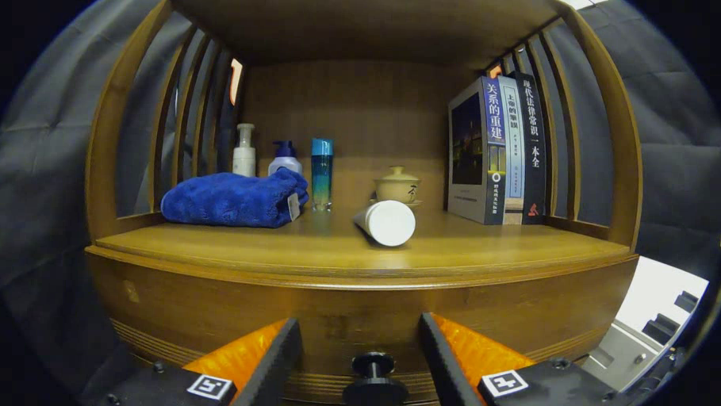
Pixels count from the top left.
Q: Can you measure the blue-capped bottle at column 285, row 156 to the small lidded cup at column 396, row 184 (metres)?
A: 0.216m
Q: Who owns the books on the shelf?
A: I can't tell from the photo who owns them.
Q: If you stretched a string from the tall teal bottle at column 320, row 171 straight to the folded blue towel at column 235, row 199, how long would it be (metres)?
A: 0.218m
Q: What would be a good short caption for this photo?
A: Wooden shelf with toiletries and books
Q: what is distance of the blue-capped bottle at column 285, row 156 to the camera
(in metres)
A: 0.472m
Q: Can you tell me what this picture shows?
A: A gripper with orange fingers faces a wooden shelf holding a blue towel, several bottles, a lidded cup, a white cylinder lying on its side and some upright books.
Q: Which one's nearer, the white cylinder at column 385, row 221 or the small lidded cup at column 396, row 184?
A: The white cylinder
